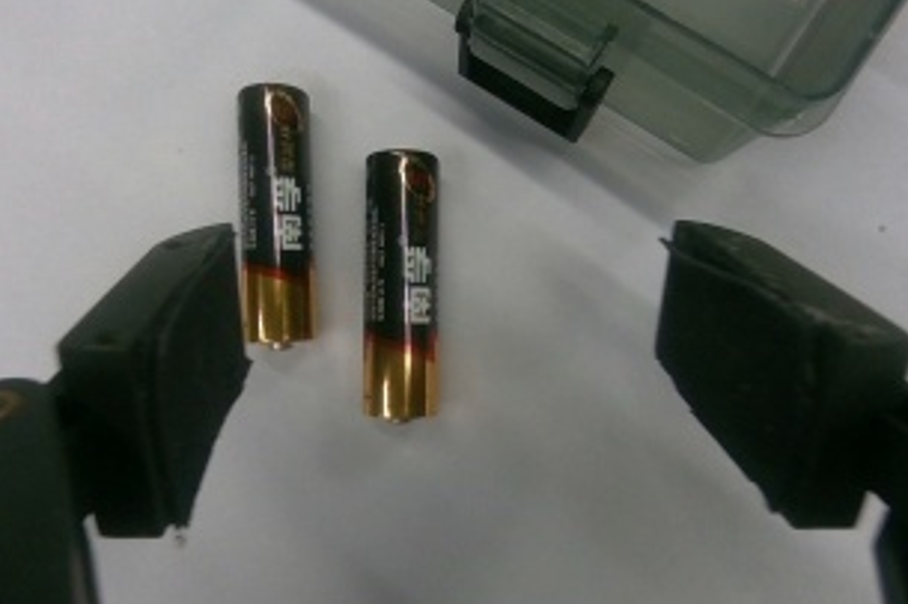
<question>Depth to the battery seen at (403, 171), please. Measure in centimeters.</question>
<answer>about 11.7 cm</answer>
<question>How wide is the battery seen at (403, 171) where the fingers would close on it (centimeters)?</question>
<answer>about 1.3 cm</answer>
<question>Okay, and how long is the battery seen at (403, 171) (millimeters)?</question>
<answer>about 49 mm</answer>
